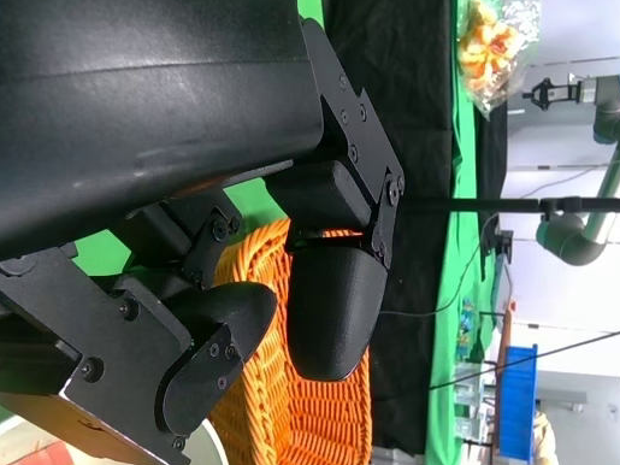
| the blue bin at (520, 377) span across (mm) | 76 |
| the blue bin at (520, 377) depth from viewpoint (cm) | 107.5 |
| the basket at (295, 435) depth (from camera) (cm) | 50.7 |
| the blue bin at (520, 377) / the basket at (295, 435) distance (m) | 0.738 |
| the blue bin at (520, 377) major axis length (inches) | 10.2 |
